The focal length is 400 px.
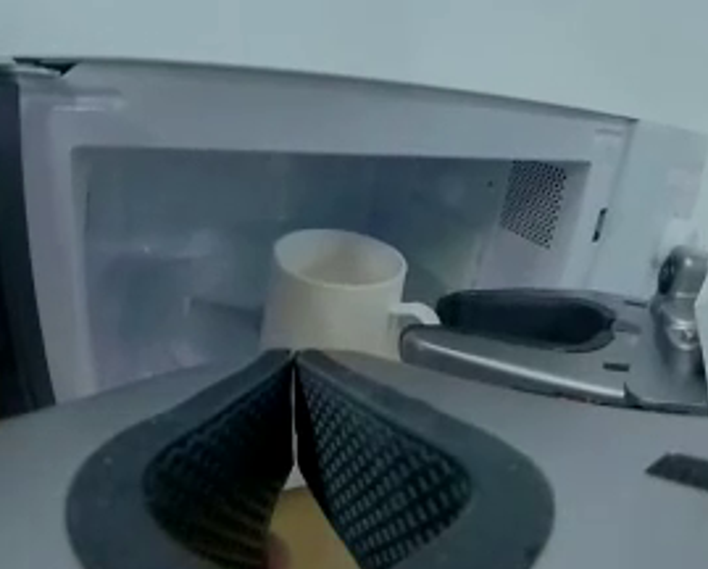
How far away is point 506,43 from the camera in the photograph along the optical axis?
2.360ft

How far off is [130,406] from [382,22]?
883 mm

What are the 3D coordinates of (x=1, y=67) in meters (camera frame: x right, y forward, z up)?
(-0.090, 0.066, 0.050)

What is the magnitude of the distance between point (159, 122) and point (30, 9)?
4.674 feet

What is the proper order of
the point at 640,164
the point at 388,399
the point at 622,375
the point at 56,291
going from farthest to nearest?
the point at 640,164, the point at 622,375, the point at 56,291, the point at 388,399

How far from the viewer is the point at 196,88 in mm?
112

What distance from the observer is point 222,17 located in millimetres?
764

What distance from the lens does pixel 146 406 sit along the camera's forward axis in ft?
0.260

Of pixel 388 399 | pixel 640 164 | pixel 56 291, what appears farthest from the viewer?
pixel 640 164

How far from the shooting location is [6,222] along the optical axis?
0.287 ft

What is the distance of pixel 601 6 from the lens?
0.651 meters

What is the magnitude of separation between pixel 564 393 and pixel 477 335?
1.73 inches

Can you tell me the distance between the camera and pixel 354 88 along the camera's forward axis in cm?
13.5

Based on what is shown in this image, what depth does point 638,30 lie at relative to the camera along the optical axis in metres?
0.659

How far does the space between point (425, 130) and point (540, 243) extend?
0.153m

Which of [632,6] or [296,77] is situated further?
[632,6]

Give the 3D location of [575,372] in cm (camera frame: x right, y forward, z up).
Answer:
(8.3, 15.1, -3.6)

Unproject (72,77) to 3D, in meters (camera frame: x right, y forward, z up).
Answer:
(-0.088, 0.093, 0.060)

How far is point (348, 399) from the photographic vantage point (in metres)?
0.094

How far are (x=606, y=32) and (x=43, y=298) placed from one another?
3.281 ft

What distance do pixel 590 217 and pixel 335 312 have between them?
179mm

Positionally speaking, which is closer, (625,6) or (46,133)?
(46,133)

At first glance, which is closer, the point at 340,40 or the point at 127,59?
the point at 127,59
